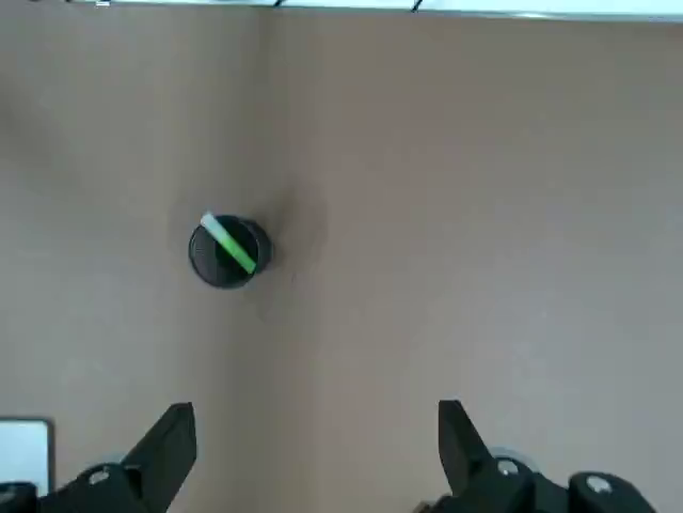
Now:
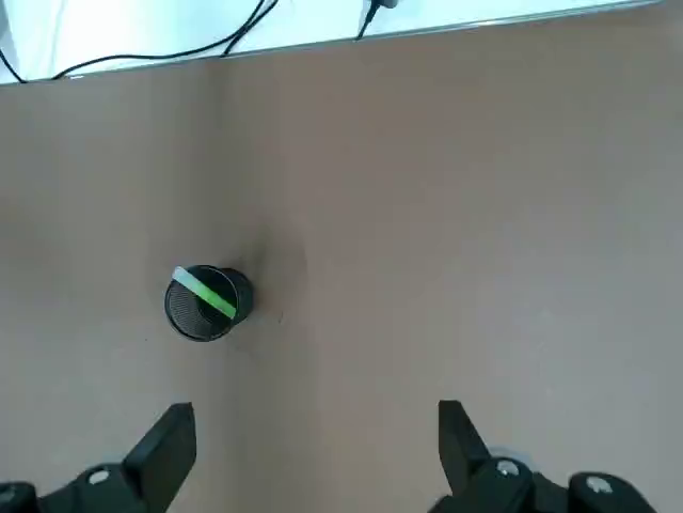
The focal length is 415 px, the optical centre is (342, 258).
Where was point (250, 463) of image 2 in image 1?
[246, 406]
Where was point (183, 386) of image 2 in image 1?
[192, 326]
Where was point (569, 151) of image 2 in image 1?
[600, 158]
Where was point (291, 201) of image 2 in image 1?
[321, 165]
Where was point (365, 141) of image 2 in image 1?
[403, 117]
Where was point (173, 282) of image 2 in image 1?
[199, 227]
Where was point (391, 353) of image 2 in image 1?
[394, 325]
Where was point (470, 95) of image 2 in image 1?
[513, 87]
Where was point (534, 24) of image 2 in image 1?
[591, 22]
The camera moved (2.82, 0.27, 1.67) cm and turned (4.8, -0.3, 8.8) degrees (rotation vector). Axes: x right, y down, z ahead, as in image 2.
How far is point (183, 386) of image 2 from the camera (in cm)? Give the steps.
Same point in image 1: (192, 326)
Lens distortion: small
Without the rotation = (192, 326) rotated by (-4.8, 0.3, -8.8) degrees = (207, 385)
Parallax in x = 207 − 183 = 24 px
Pixels from centre = 207 − 342 = -135 px
Depth = (focal length × move right − pixels from centre × move ahead) ÷ parallax = (415 × 2.82 − (-135) × 1.67) ÷ 24 = (1170.3 − (-225.45)) ÷ 24 = 1395.75 ÷ 24 = 58.2 cm
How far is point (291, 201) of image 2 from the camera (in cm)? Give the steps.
Same point in image 1: (321, 165)
Lens distortion: small
Without the rotation = (321, 165) rotated by (-4.8, 0.3, -8.8) degrees = (312, 205)
Parallax in x = 312 − 291 = 21 px
Pixels from centre = 312 − 342 = -30 px
Depth = (focal length × move right − pixels from centre × move ahead) ÷ parallax = (415 × 2.82 − (-30) × 1.67) ÷ 21 = (1170.3 − (-50.1)) ÷ 21 = 1220.4 ÷ 21 = 58.1 cm
